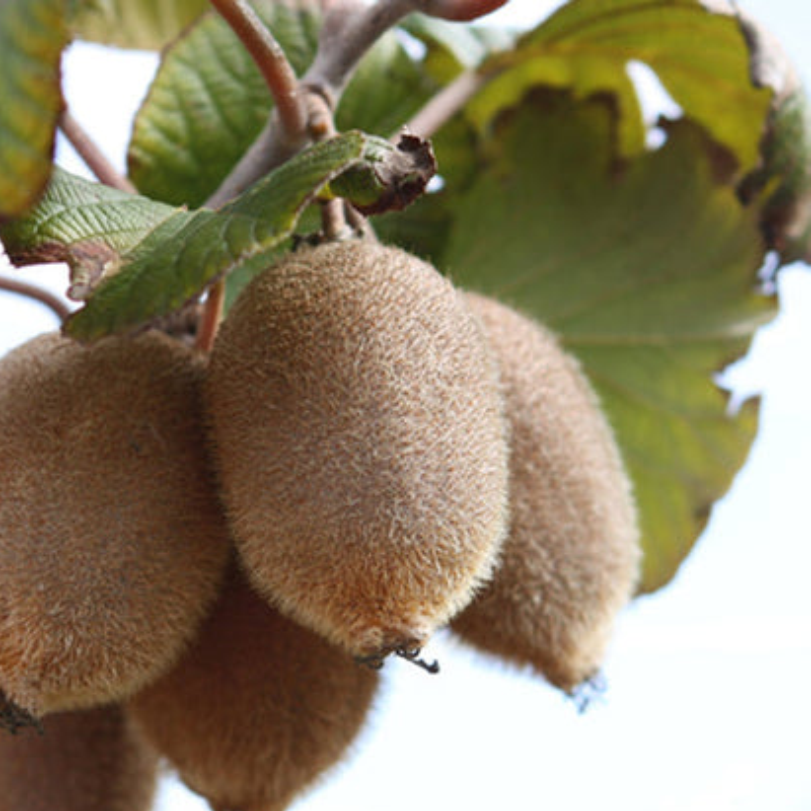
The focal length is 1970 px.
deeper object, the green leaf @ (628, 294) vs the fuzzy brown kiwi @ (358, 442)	the green leaf
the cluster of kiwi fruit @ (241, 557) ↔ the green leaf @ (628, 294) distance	0.16 m
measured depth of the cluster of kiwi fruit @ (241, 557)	0.30 m
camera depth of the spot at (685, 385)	0.43 m
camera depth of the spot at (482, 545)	0.29 m
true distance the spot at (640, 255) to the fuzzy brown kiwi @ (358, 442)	0.16 m
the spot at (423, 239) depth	0.42 m
